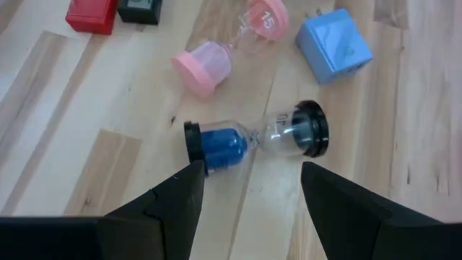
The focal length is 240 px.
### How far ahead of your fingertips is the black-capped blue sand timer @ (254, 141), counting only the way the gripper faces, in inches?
2.8 inches.

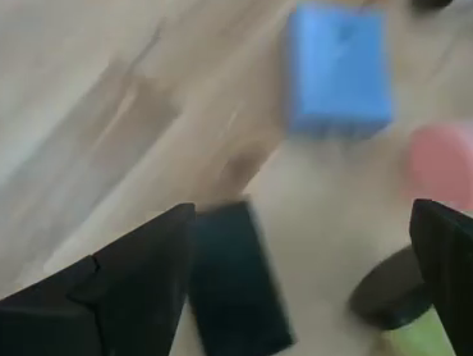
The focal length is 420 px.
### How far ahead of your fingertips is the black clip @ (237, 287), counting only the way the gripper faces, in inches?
1.4 inches.

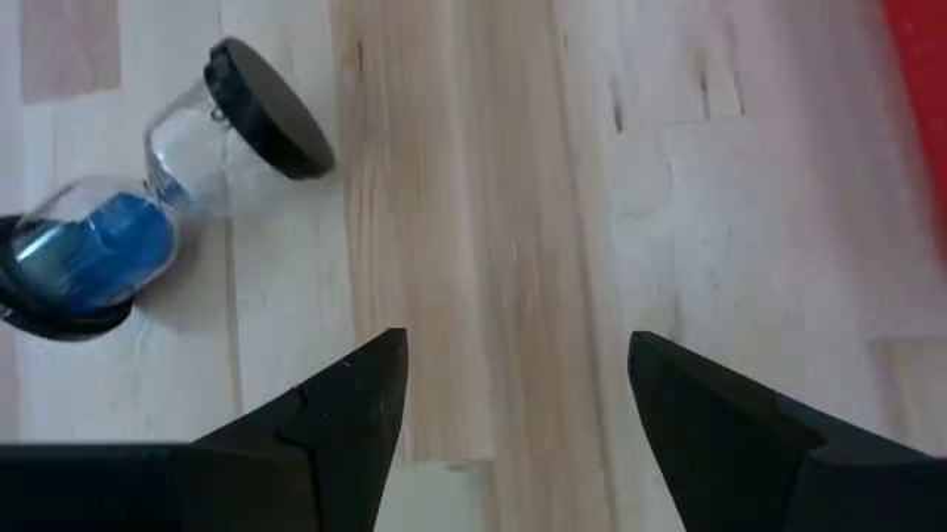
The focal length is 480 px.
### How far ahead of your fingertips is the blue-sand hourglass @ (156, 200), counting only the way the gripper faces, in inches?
2.2 inches.

